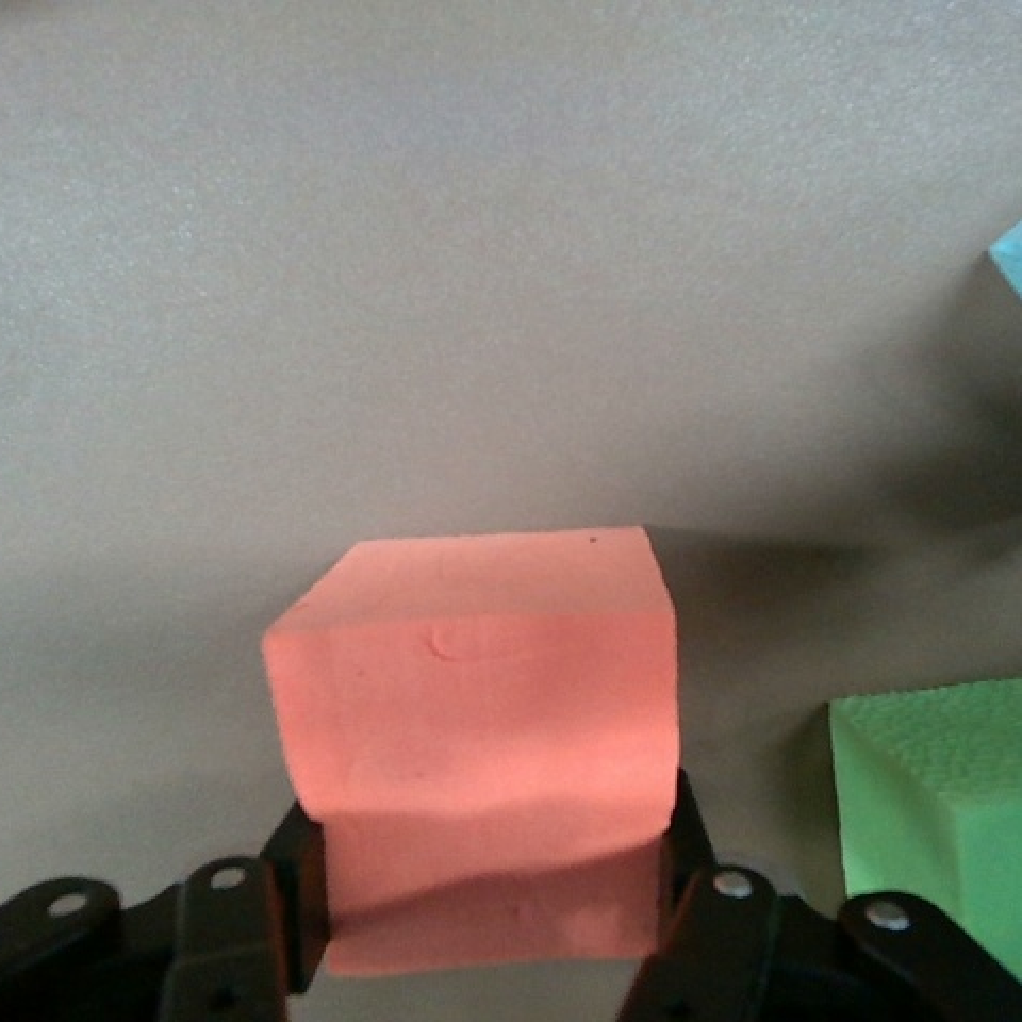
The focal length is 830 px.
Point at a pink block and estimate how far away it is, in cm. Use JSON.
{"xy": [477, 718], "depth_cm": 12.2}
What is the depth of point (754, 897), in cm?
11.1
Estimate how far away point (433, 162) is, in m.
0.163
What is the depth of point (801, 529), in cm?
17.8
